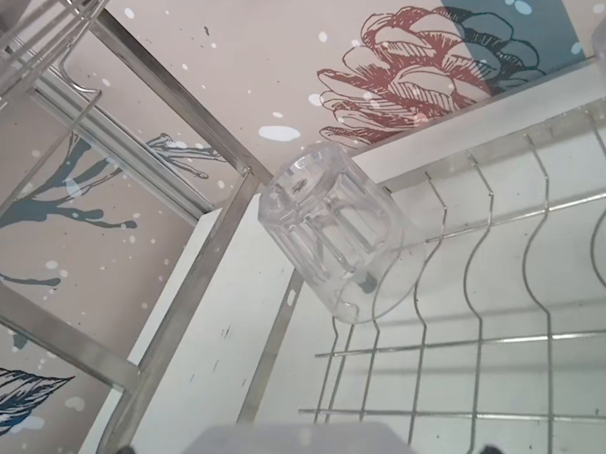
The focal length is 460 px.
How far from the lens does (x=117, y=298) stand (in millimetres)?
740

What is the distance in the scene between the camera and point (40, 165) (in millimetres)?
693

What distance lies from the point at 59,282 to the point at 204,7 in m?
0.436

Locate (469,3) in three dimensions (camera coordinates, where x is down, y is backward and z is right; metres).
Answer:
(-0.194, -0.411, 0.153)

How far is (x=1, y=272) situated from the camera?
0.642 meters

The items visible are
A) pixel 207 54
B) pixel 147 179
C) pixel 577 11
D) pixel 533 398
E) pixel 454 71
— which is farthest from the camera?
pixel 147 179

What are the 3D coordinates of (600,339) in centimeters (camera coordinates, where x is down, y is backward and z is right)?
(5.7, -24.6, 16.1)

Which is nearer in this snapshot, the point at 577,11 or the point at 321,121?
the point at 577,11

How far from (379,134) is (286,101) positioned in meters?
0.127

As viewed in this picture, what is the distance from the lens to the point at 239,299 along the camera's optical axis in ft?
1.790

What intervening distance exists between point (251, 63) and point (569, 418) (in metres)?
0.473

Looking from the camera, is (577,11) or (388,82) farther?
(388,82)

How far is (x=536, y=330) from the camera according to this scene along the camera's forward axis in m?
0.273

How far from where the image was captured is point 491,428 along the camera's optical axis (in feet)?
0.857

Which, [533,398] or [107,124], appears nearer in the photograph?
[533,398]

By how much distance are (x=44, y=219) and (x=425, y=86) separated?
1.873 feet

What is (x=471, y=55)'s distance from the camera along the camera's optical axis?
443 millimetres

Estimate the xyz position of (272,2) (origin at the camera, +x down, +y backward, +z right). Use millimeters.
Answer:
(-228, -485, -32)

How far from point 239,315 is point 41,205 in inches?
14.92

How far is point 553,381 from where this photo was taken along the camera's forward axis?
0.252 metres

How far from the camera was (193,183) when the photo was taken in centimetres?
80.3

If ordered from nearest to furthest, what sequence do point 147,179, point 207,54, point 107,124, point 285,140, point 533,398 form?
point 533,398, point 207,54, point 285,140, point 107,124, point 147,179
